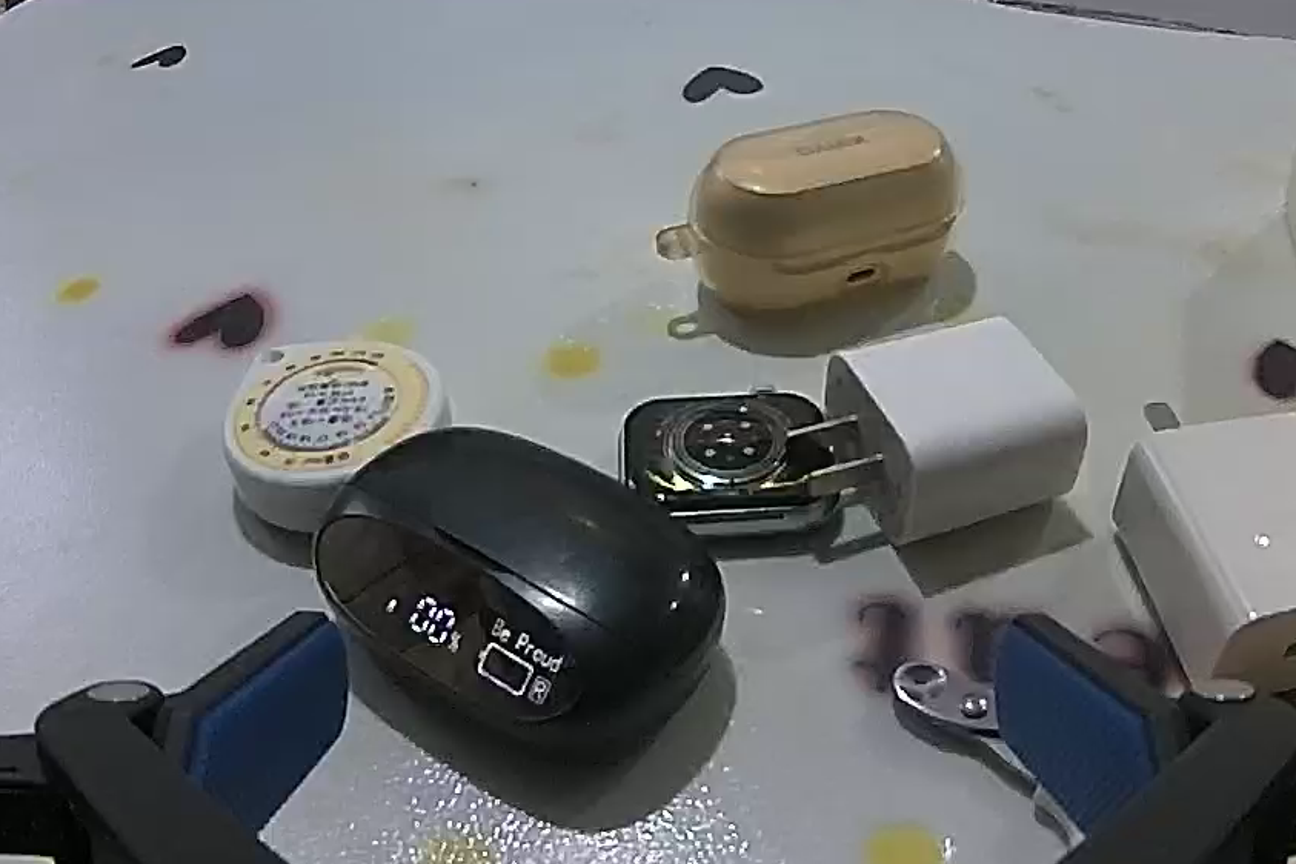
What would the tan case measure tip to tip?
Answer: I'd say 7.9 centimeters.
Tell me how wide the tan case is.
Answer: 4.4 centimeters, roughly.
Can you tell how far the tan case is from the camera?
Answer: Maybe 27.0 centimeters.
